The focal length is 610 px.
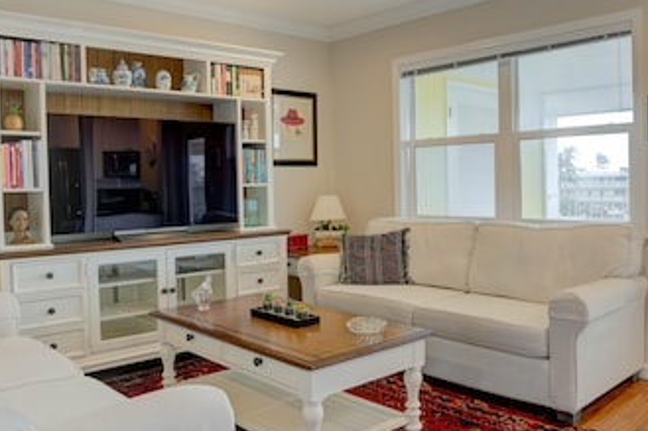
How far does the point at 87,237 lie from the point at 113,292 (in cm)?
41

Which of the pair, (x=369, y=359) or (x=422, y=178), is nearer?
(x=369, y=359)

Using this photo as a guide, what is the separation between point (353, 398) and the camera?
2.86 metres

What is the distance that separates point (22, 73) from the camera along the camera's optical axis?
3.59 m

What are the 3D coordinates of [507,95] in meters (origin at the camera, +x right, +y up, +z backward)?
(1.26, 0.82, -4.06)

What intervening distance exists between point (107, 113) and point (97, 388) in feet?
7.67

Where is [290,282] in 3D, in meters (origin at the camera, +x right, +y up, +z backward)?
(-0.25, -0.53, -4.96)

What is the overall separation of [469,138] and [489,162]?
0.23 meters

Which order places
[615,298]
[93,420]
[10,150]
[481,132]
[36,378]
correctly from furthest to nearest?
[481,132], [10,150], [615,298], [36,378], [93,420]

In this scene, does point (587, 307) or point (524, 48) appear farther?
point (524, 48)

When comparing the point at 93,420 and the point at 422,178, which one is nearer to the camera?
the point at 93,420

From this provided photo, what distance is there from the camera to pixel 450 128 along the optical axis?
4519 millimetres

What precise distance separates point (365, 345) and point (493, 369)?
98 cm

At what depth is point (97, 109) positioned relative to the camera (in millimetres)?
4139

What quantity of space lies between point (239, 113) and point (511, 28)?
1.96 metres

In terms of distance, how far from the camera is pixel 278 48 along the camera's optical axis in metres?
5.05

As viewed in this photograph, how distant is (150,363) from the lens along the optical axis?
4128mm

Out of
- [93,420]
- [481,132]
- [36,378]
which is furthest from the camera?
[481,132]

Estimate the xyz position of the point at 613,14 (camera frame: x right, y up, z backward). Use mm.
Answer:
(1700, 1178, -3414)

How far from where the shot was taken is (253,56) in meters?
4.40

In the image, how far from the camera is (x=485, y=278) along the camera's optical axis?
373 cm

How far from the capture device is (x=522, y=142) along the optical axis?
158 inches

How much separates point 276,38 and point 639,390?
366cm
